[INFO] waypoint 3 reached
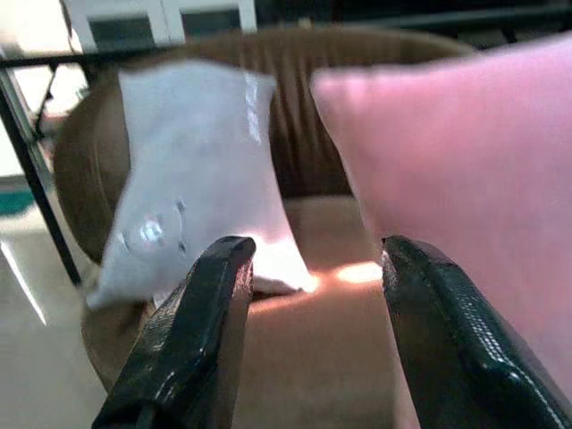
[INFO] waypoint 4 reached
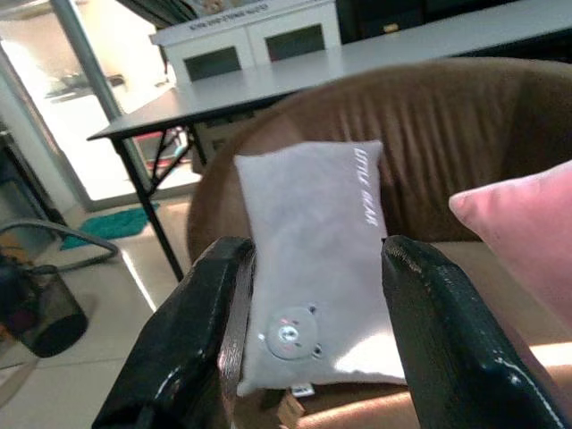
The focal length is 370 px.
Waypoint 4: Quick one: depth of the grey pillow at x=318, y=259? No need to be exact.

Approximately 51 cm.

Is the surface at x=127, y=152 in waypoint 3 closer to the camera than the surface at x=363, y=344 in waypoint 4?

Nope.

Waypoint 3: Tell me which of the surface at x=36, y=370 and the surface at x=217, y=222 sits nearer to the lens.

The surface at x=217, y=222.

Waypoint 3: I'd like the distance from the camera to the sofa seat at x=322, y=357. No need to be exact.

Approximately 42 cm.

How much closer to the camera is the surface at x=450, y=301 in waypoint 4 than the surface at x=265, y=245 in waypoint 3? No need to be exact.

40 cm.

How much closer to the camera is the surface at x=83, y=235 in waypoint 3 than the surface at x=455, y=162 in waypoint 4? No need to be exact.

15 cm.

